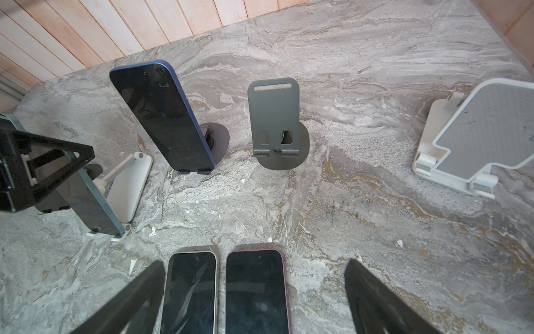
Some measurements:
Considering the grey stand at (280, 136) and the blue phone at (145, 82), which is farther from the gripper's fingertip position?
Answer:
the blue phone
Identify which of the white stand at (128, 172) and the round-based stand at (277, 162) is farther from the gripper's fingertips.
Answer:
the white stand
